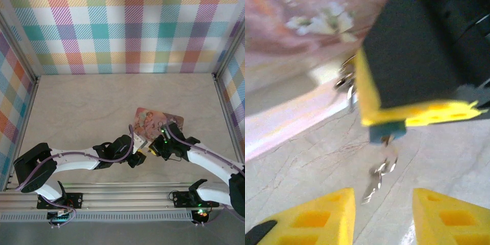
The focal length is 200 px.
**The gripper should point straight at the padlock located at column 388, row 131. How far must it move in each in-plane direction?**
2 millimetres to the right, 22 millimetres up

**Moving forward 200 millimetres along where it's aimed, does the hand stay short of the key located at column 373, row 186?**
no

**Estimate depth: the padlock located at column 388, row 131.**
approx. 105 millimetres

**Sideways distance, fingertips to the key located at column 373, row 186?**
8 millimetres to the left

